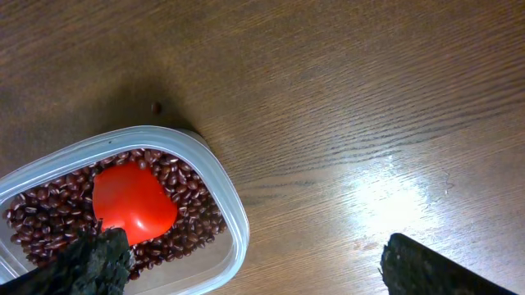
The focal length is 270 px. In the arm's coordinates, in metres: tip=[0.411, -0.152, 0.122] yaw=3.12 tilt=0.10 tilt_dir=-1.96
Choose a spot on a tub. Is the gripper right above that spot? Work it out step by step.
Tub: at (232, 204)
Spot straight below the gripper: (255, 138)
Error right in the image ~ -0.015 m
Error up in the image ~ -0.018 m
Image right, in the arm's axes = (cos(yaw), sin(yaw)) = (cos(3.12), sin(3.12)) = (-1.000, 0.022)
Image up, in the arm's axes = (-sin(yaw), cos(yaw)) = (-0.022, -1.000)
Move = error right * image right + error up * image up = -0.015 * (-1.000, 0.022) + (-0.018) * (-0.022, -1.000) = (0.015, 0.018) m
Target = tip + move = (0.411, -0.152) + (0.015, 0.018) = (0.426, -0.134) m
Length of the move = sqrt(0.015**2 + 0.018**2) = 0.023 m
Lined up (within 0.02 m)? 0.023 >= 0.02, so no
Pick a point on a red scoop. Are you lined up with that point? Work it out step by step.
Red scoop: at (130, 203)
Spot straight below the gripper: (255, 138)
Error right in the image ~ -0.079 m
Error up in the image ~ -0.025 m
Image right, in the arm's axes = (cos(yaw), sin(yaw)) = (cos(3.12), sin(3.12)) = (-1.000, 0.022)
Image up, in the arm's axes = (-sin(yaw), cos(yaw)) = (-0.022, -1.000)
Move = error right * image right + error up * image up = -0.079 * (-1.000, 0.022) + (-0.025) * (-0.022, -1.000) = (0.080, 0.023) m
Target = tip + move = (0.411, -0.152) + (0.080, 0.023) = (0.491, -0.129) m
Length of the move = sqrt(0.080**2 + 0.023**2) = 0.083 m
Lined up (within 0.02 m)? 0.083 >= 0.02, so no
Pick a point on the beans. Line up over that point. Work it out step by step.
Beans: at (184, 208)
Spot straight below the gripper: (255, 138)
Error right in the image ~ -0.051 m
Error up in the image ~ -0.039 m
Image right, in the arm's axes = (cos(yaw), sin(yaw)) = (cos(3.12), sin(3.12)) = (-1.000, 0.022)
Image up, in the arm's axes = (-sin(yaw), cos(yaw)) = (-0.022, -1.000)
Move = error right * image right + error up * image up = -0.051 * (-1.000, 0.022) + (-0.039) * (-0.022, -1.000) = (0.052, 0.038) m
Target = tip + move = (0.411, -0.152) + (0.052, 0.038) = (0.463, -0.114) m
Length of the move = sqrt(0.052**2 + 0.038**2) = 0.064 m
Lined up before moving (within 0.02 m)? 0.064 >= 0.02, so no
